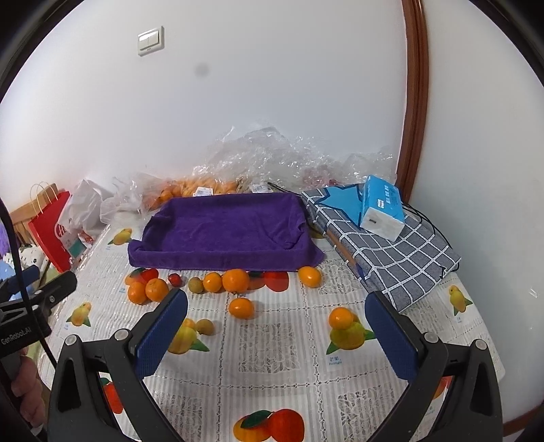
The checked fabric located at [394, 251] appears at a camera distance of 14.6 inches.
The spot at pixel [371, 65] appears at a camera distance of 16.9 inches.
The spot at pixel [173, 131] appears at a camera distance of 21.1 inches.
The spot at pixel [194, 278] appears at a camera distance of 12.7 inches.
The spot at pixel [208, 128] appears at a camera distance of 21.4 inches.
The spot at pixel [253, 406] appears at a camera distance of 7.3 inches.
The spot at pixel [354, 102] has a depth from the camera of 19.9 inches.
